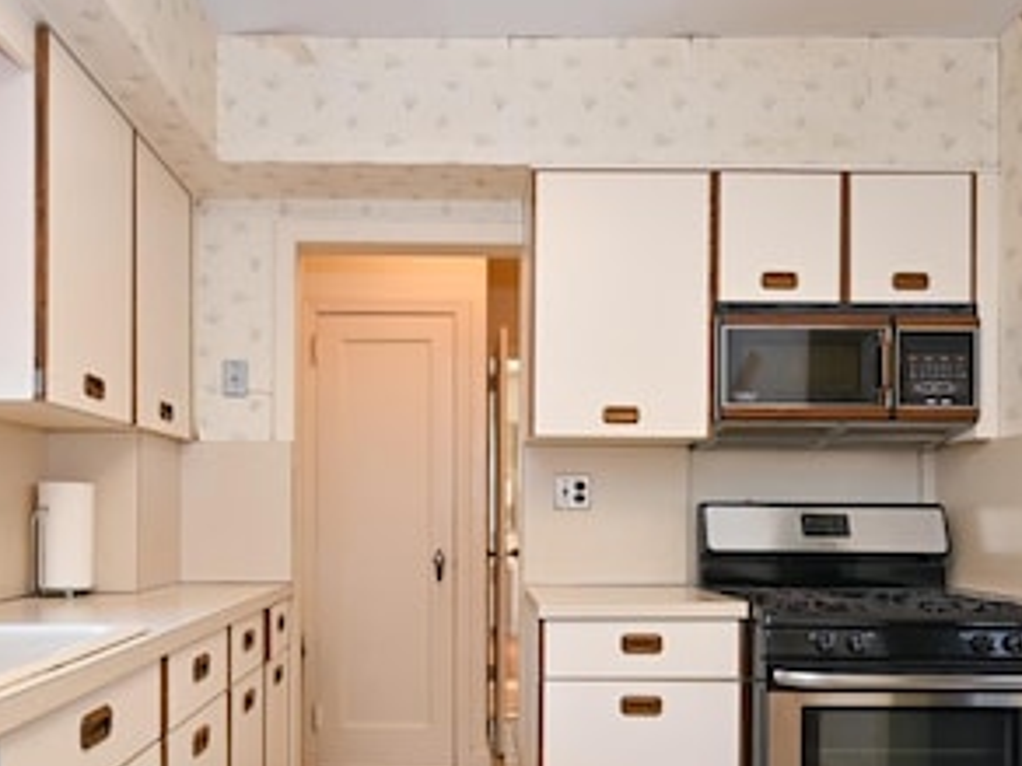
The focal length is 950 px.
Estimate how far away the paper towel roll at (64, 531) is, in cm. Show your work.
Endpoints: (64, 480), (64, 596)
Actual size ≈ 29.5 cm
Size in pixels = 596 − 480 = 116 px
Depth = focal length × actual size / size in pixels = 950 × 29.5 / 116 = 241.6 cm
